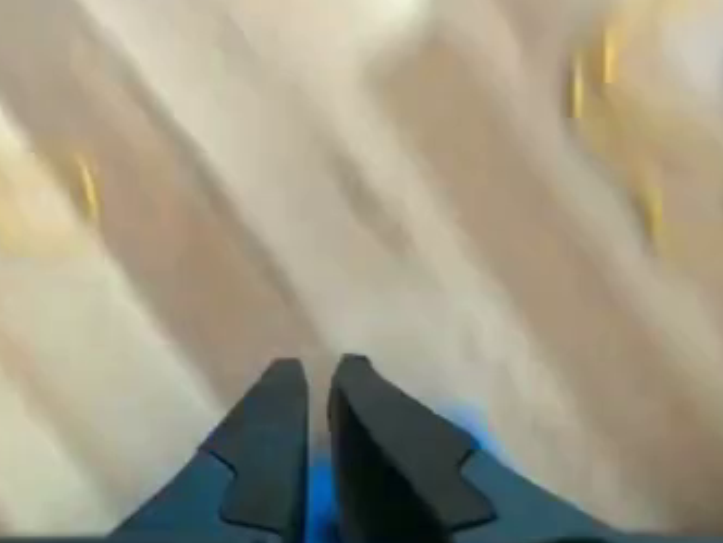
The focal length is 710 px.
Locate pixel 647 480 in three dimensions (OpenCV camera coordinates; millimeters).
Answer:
(94, 70, 251)

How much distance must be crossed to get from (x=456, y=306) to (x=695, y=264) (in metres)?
0.077

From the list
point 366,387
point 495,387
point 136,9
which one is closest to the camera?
point 366,387

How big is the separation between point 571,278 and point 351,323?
7.2 centimetres

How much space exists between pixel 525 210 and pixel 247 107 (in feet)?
0.312

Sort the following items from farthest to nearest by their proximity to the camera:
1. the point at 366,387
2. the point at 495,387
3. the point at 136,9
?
the point at 495,387, the point at 136,9, the point at 366,387

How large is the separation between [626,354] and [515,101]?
0.090 metres

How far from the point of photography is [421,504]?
6.4 centimetres

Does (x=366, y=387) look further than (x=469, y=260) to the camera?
No

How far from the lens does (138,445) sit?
0.235 metres

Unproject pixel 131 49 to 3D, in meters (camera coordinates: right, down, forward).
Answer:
(-0.074, -0.072, 0.218)

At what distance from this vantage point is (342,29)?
22.3 centimetres

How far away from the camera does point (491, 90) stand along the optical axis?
0.754ft

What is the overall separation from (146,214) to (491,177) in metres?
0.112

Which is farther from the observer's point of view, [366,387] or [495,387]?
[495,387]

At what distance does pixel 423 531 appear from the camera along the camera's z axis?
6.4 centimetres

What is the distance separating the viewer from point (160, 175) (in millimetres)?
224

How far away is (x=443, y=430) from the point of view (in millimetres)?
81

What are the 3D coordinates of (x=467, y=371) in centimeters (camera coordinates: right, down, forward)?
(3.4, 3.3, 24.1)

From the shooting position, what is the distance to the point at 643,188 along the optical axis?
23.8 cm

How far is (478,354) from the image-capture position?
0.241 metres

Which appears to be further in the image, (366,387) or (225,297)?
(225,297)

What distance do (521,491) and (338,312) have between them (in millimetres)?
169
